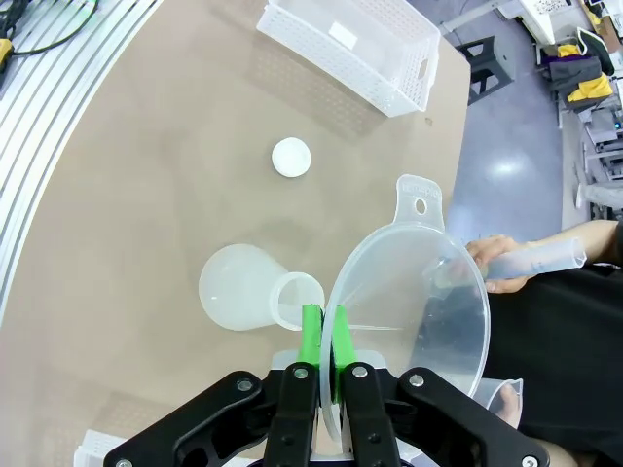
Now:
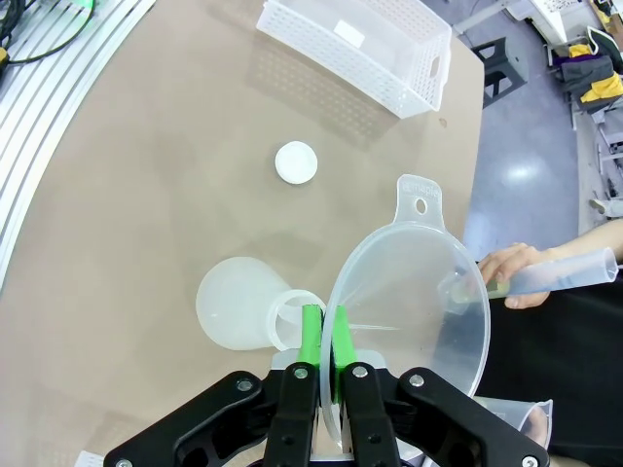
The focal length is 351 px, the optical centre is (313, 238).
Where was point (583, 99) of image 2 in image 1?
[570, 98]
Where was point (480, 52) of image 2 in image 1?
[468, 49]
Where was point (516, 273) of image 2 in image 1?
[494, 261]
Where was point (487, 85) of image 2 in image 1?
[473, 82]
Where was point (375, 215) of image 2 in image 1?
[363, 207]
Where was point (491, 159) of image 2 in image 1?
[475, 154]
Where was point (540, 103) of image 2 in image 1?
[527, 101]
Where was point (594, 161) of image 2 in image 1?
[579, 159]
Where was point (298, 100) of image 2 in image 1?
[294, 98]
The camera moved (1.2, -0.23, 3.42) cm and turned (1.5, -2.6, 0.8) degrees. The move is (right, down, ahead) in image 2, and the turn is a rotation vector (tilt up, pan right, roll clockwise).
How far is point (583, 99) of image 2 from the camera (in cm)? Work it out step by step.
Same point in image 1: (570, 98)
Lens distortion: too large to triangulate
Estimated depth ~ 233.6 cm
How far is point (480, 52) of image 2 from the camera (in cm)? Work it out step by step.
Same point in image 1: (468, 49)
Lens distortion: too large to triangulate
Estimated depth ~ 200.0 cm
